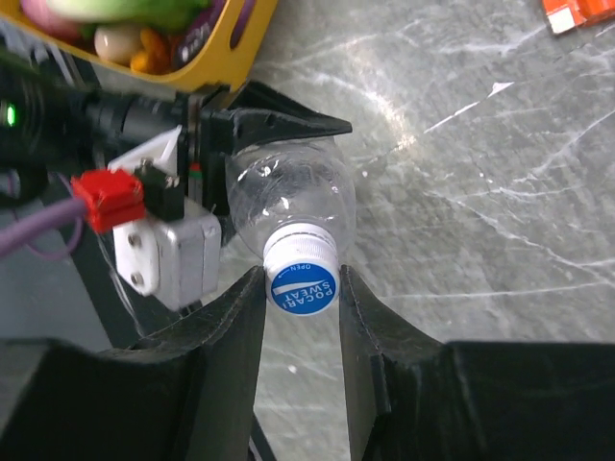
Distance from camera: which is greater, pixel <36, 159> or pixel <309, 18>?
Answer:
Pixel <309, 18>.
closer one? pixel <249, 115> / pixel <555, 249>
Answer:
Pixel <249, 115>.
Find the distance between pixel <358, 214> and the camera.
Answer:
42.5 cm.
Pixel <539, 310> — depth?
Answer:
38.2 cm.
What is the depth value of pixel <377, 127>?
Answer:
41.7 cm.
